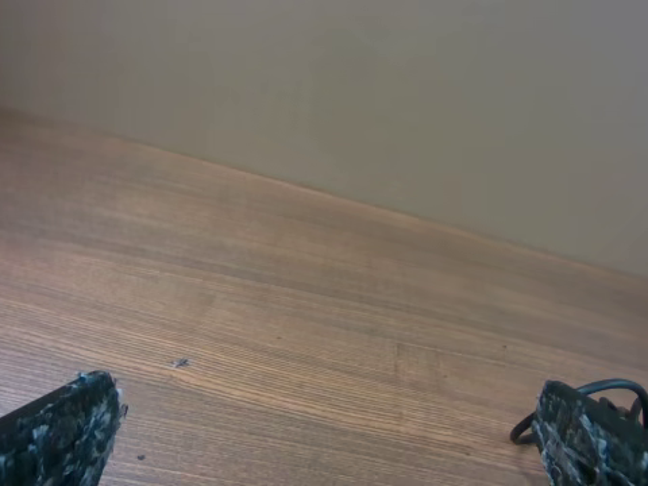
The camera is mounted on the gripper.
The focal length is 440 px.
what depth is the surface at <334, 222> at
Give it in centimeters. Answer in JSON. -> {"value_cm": 55.8}
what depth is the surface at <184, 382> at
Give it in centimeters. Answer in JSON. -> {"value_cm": 29.8}
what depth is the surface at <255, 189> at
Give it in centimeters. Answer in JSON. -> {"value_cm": 57.9}
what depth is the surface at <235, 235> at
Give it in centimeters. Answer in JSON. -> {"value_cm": 47.2}
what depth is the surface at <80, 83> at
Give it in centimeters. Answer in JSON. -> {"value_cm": 58.9}
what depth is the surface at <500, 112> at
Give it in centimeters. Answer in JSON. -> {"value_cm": 55.8}
